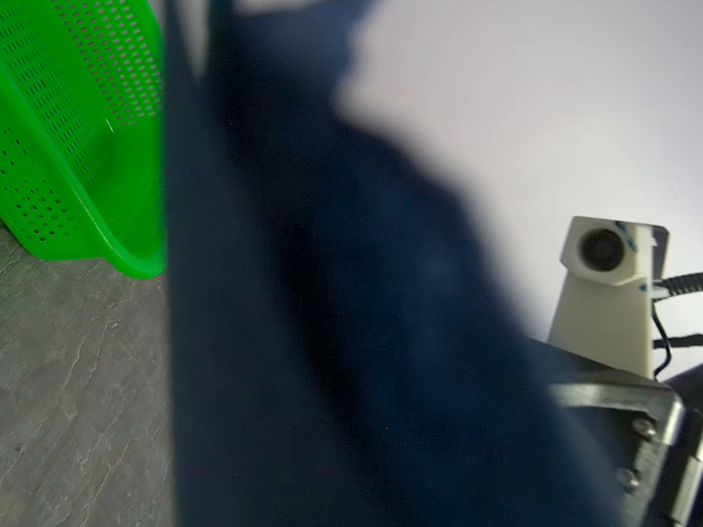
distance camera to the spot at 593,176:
63.6 centimetres
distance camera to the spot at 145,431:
41.8 centimetres
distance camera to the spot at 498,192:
63.8 centimetres
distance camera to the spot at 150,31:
40.3 centimetres
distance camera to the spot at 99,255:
29.7 centimetres
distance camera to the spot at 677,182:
64.1 centimetres
